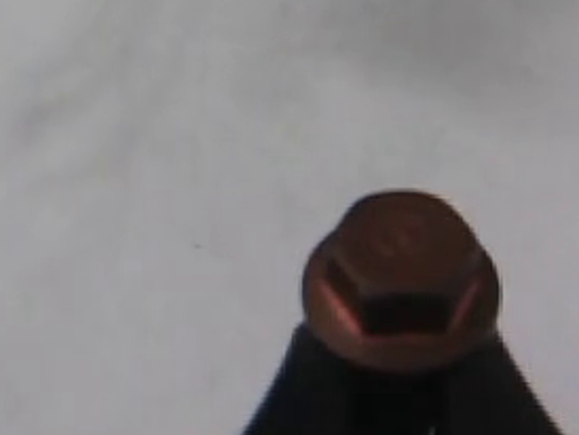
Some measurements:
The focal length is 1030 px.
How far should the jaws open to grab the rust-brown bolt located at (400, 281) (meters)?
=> 0.016 m
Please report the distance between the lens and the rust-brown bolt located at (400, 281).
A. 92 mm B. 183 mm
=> A.
